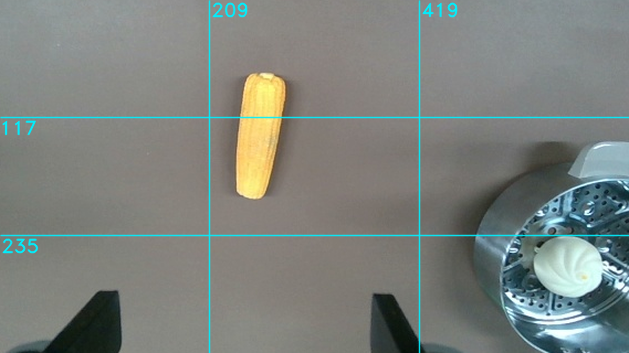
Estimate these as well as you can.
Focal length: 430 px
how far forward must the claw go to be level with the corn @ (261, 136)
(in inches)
13.7 in
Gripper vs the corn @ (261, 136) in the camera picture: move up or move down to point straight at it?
Up
